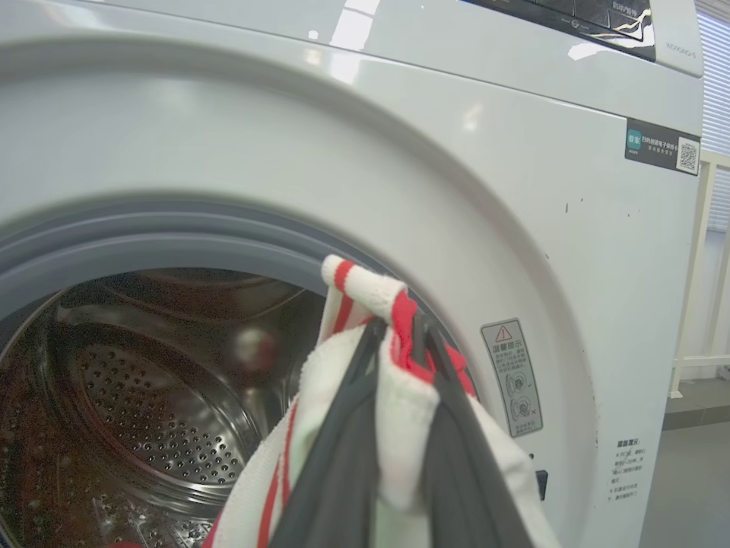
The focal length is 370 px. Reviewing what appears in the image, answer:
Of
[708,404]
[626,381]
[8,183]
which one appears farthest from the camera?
[708,404]

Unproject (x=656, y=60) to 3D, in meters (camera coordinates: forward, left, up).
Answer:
(0.193, -0.169, 0.124)

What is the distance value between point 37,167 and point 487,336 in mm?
220

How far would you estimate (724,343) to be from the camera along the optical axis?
121.1cm

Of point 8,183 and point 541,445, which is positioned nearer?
point 8,183

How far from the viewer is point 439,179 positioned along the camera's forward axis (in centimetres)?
18.6

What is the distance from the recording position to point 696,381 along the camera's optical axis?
47.11 inches

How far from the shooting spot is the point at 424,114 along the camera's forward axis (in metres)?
0.173

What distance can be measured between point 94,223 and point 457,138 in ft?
0.537

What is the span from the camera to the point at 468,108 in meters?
0.177

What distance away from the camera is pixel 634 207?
20.0 cm

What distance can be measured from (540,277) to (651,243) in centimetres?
7.6

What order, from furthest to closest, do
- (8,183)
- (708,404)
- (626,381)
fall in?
(708,404) → (626,381) → (8,183)

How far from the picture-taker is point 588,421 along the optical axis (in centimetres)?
21.6

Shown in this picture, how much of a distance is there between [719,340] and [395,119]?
165.7 centimetres

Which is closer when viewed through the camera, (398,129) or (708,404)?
(398,129)

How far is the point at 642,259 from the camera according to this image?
20.5cm

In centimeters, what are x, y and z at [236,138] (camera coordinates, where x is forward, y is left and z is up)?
(16.6, 5.6, 6.0)

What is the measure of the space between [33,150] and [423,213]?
0.167m

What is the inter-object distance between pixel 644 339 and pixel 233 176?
9.73 inches

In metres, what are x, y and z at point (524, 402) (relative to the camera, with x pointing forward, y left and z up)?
(0.219, -0.096, -0.078)

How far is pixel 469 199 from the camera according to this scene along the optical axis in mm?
187
